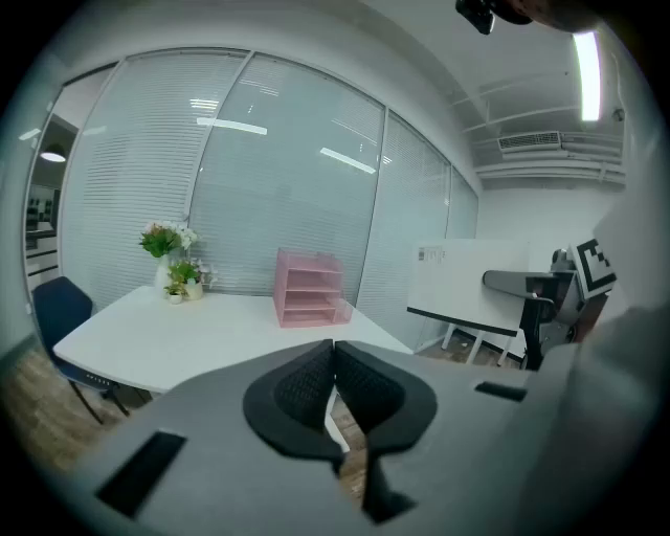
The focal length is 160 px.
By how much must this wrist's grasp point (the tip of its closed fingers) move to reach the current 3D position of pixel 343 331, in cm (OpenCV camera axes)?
(2.5, 22.1, 52.2)

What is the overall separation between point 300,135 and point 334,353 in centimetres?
109.8

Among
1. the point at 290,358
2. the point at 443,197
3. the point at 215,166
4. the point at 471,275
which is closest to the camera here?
the point at 290,358

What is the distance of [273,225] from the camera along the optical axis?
0.809 m

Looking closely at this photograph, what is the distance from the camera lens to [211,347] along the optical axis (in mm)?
367

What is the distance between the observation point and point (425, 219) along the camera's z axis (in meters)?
1.390

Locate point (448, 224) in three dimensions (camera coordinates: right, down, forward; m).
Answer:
(1.342, -0.495, 1.623)

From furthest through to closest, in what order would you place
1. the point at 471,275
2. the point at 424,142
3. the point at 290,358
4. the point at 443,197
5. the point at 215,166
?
the point at 443,197 > the point at 424,142 > the point at 215,166 > the point at 471,275 > the point at 290,358

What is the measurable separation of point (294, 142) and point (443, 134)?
1950 millimetres

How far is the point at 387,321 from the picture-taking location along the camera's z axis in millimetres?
1352

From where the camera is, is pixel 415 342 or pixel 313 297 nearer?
pixel 313 297

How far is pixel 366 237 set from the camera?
42.98 inches

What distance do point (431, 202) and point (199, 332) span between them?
1.960m

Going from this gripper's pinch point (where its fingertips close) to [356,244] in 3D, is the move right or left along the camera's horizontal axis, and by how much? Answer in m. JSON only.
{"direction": "right", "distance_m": 0.131}

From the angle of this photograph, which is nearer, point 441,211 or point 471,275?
point 471,275

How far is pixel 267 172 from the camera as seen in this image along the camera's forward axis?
29.19 inches

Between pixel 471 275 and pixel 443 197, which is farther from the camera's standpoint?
pixel 443 197

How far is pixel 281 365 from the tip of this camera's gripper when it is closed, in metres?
0.055

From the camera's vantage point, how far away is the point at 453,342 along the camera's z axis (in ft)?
6.405

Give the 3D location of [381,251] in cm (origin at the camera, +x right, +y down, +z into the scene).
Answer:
(34.8, -10.9, 117.7)

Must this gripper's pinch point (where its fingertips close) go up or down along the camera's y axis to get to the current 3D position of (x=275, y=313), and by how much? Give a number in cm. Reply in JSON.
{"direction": "down", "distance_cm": 16.0}

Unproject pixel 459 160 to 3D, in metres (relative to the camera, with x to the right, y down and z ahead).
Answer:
(1.703, -1.462, 1.616)

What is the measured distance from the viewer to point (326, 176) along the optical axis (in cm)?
89.2

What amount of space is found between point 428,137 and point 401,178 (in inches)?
30.75

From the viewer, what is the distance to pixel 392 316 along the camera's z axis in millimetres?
1369

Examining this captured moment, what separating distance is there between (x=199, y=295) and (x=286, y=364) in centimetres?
80.7

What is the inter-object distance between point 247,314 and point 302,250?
1.495ft
